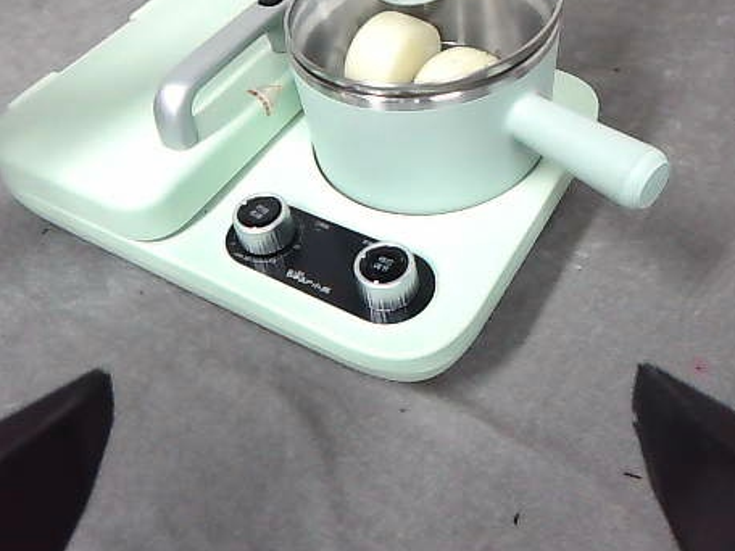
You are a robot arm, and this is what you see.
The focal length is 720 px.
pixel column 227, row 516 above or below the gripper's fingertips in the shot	below
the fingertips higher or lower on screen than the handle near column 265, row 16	lower
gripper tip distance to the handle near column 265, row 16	38.4cm
